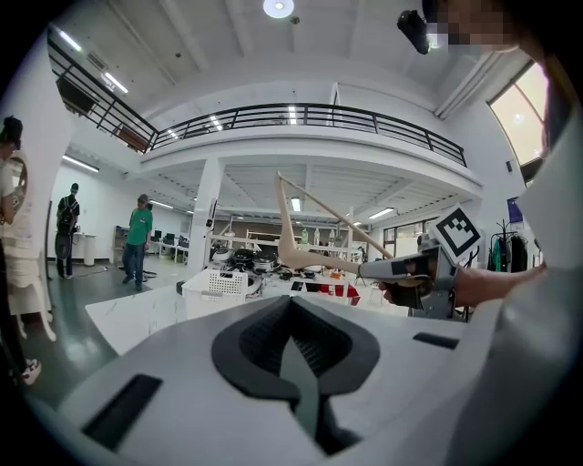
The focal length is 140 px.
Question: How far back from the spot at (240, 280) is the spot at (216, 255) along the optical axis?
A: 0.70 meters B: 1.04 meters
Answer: B

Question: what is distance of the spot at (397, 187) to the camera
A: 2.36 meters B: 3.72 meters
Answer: A

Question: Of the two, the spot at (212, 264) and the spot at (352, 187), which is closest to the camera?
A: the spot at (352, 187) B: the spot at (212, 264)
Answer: B

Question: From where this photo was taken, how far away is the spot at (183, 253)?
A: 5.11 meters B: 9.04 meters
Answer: A

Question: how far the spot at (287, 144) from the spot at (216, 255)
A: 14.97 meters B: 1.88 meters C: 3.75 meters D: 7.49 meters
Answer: B

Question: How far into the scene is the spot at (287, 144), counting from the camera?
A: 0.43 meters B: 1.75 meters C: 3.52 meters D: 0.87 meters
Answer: B

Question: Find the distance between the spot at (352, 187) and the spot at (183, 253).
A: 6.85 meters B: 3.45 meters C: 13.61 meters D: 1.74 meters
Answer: A

